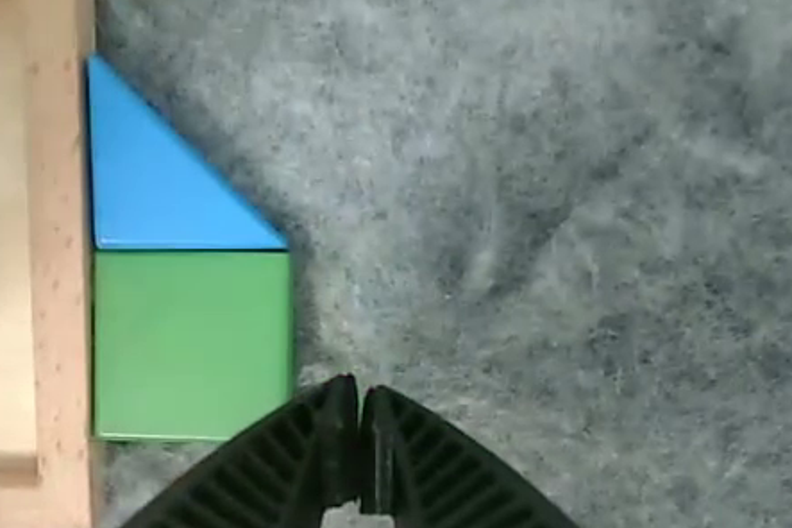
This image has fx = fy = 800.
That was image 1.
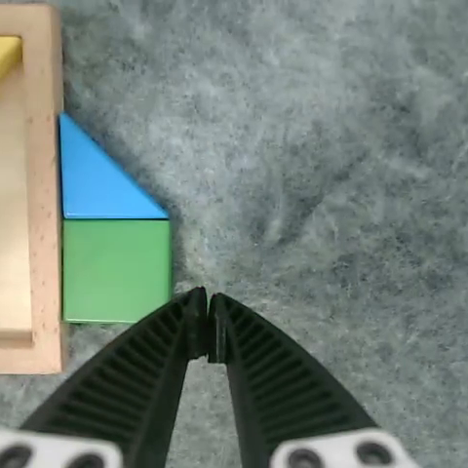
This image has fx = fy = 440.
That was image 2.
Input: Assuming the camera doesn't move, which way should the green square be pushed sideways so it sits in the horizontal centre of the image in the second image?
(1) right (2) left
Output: 1
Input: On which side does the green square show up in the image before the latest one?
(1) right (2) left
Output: 2
